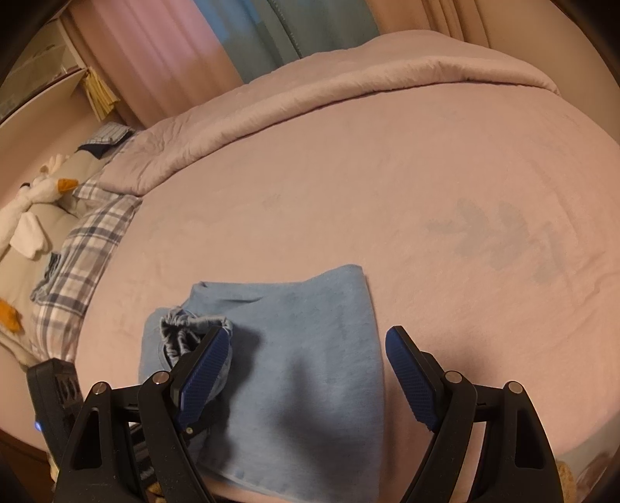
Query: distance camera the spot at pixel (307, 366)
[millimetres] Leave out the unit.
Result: 160
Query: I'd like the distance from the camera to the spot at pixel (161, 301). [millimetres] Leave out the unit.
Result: 295
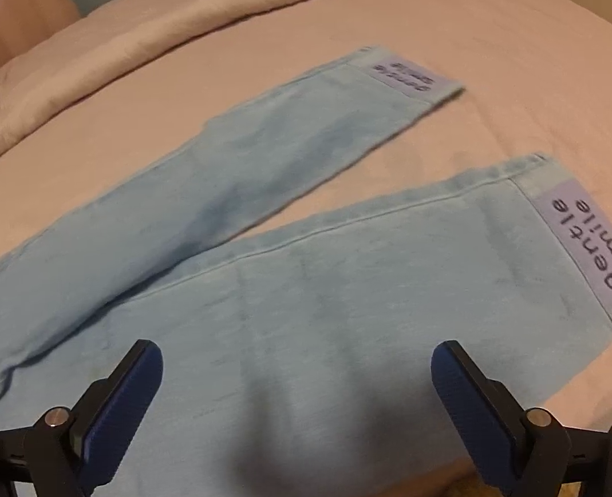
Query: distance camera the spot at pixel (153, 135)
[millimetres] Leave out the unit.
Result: 341
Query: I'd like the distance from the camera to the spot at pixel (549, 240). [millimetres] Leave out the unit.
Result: 177
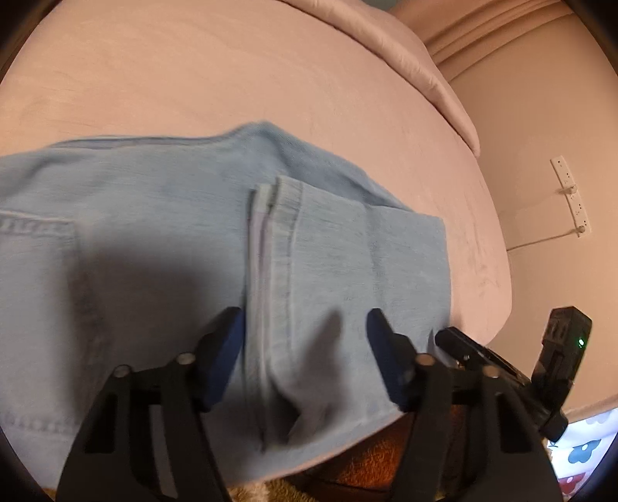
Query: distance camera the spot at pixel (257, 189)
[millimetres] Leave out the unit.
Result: 133
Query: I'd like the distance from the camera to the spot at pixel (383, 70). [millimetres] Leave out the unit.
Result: 377
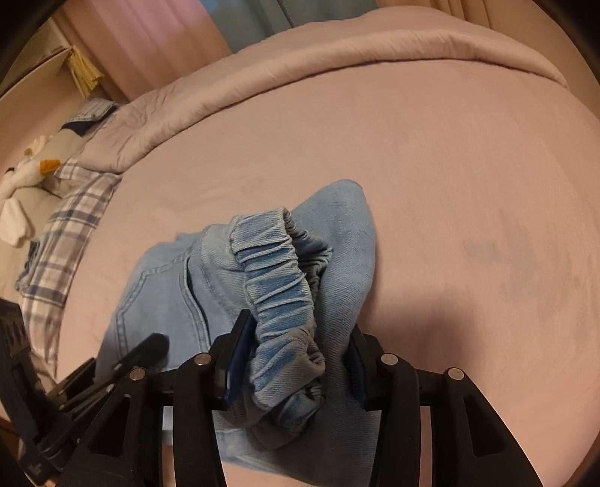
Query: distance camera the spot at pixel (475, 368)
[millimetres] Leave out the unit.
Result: 89
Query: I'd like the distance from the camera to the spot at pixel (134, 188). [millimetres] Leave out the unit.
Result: 439
